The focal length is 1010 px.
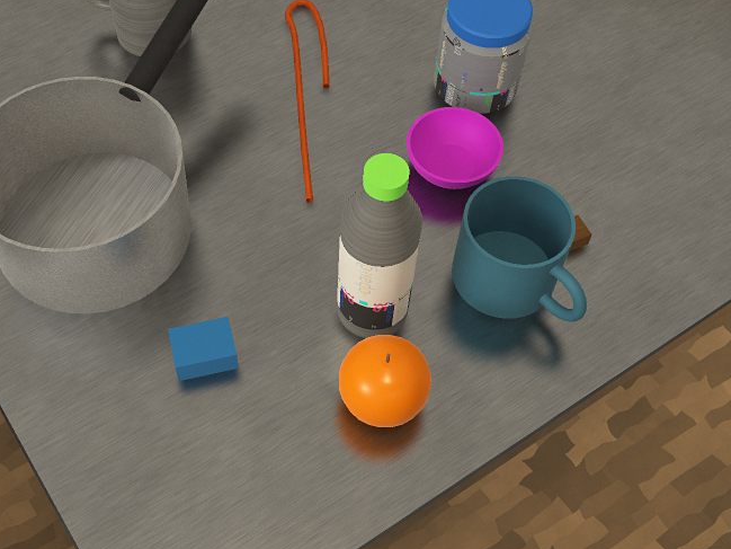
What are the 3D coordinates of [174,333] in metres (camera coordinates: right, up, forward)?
(-0.147, -0.045, 0.775)

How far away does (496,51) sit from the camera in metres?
0.86

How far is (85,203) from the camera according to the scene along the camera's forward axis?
85.8cm

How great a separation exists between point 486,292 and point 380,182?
17.5 centimetres

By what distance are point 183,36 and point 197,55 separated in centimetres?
12.0

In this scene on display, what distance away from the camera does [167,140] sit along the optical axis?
826mm

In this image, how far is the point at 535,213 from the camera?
0.83 m

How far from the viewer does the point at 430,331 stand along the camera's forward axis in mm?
813

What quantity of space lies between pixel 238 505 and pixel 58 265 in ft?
0.72

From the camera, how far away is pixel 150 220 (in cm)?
74.6

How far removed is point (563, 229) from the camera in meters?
0.80

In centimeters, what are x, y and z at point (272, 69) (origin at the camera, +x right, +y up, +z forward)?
(-8.8, 19.3, 95.3)

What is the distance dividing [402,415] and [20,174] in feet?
1.29

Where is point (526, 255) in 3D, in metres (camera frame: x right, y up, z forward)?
(0.134, 0.016, 0.851)

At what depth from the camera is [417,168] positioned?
2.836 ft

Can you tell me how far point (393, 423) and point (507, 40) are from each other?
341 millimetres

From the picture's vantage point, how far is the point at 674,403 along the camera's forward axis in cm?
165.6

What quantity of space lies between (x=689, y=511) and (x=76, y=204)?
110.3 cm
